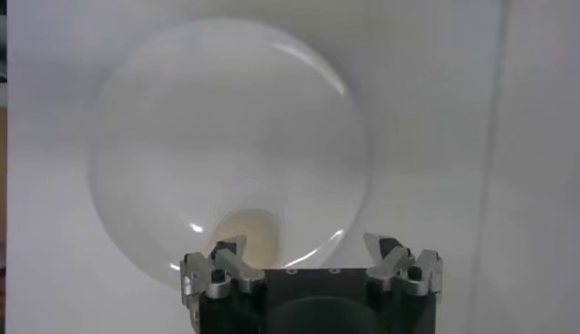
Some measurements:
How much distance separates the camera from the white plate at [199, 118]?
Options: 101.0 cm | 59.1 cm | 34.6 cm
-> 34.6 cm
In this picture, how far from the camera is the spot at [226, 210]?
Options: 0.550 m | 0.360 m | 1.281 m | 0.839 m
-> 0.360 m
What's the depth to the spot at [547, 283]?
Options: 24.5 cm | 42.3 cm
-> 42.3 cm
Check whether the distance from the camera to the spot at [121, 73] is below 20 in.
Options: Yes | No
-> Yes
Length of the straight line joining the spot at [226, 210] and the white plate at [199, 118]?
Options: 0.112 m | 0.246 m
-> 0.112 m
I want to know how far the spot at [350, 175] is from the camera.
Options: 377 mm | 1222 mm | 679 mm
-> 377 mm
